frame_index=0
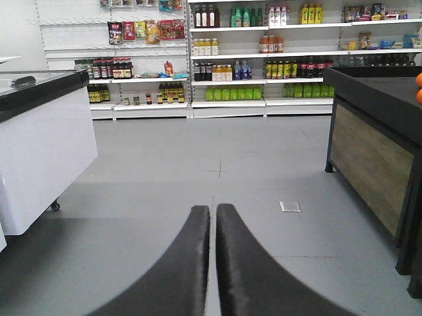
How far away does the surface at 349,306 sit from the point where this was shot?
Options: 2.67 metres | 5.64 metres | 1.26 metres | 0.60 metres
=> 1.26 metres
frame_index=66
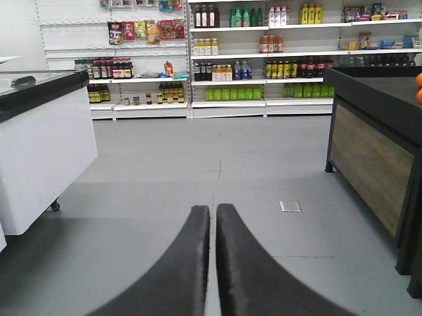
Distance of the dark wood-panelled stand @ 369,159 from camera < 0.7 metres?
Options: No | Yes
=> No
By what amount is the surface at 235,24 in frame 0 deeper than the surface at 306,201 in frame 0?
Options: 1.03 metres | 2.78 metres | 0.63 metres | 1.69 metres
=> 1.69 metres
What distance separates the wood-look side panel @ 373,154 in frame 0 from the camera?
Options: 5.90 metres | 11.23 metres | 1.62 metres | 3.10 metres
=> 1.62 metres
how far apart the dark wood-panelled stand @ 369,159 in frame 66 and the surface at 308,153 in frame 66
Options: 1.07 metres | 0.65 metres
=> 1.07 metres
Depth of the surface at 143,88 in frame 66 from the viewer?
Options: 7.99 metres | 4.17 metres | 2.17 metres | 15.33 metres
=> 4.17 metres
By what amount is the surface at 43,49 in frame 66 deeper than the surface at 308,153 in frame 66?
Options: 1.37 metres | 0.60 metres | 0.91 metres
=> 1.37 metres
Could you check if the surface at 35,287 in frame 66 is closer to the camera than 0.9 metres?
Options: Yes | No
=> No
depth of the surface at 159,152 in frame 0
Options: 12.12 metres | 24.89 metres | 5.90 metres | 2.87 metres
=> 2.87 metres
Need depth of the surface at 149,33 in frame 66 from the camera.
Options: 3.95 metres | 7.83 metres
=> 3.95 metres
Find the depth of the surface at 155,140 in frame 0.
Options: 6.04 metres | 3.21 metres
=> 3.21 metres
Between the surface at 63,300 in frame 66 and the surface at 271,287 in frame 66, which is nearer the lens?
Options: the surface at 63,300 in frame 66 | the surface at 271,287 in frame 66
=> the surface at 271,287 in frame 66
